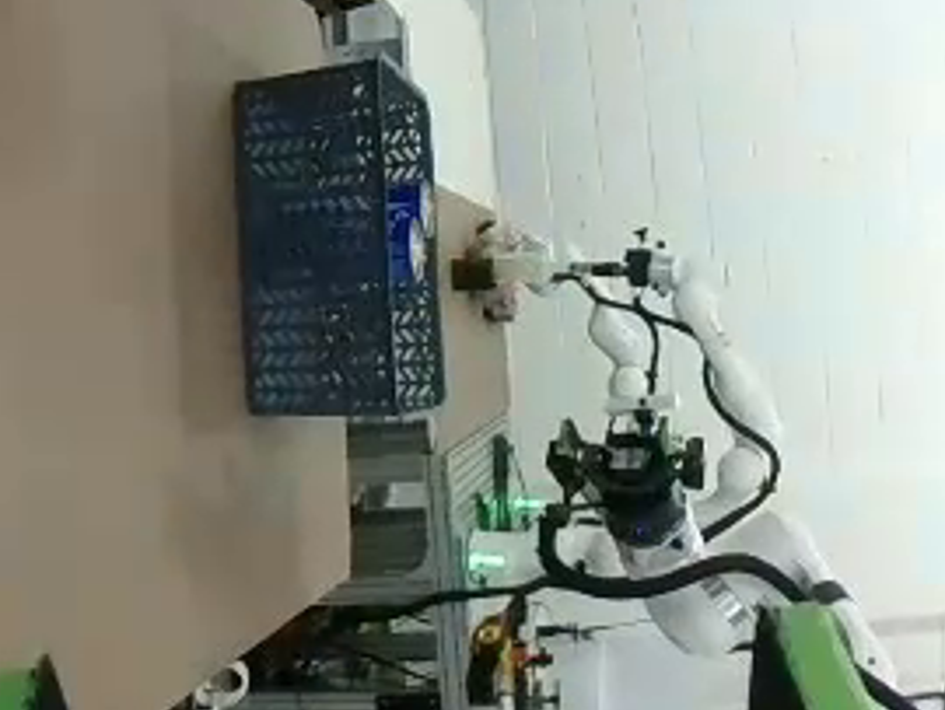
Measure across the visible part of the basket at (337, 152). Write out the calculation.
Actual size ≈ 27.2 cm
Opposite edges: (327, 66), (347, 415)
Size in the image = sqrt((347 - 327)^2 + (415 - 66)^2) = 350 px
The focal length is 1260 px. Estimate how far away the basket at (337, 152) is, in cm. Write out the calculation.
Distance = focal length * actual size / size in the image = 1260 * 27.2 / 350 = 97.9 cm
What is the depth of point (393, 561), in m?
2.987
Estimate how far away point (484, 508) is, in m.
3.181
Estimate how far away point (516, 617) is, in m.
3.202
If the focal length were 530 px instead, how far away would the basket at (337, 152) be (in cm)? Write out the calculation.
Distance = focal length * actual size / size in the image = 530 * 27.2 / 350 = 41.2 cm
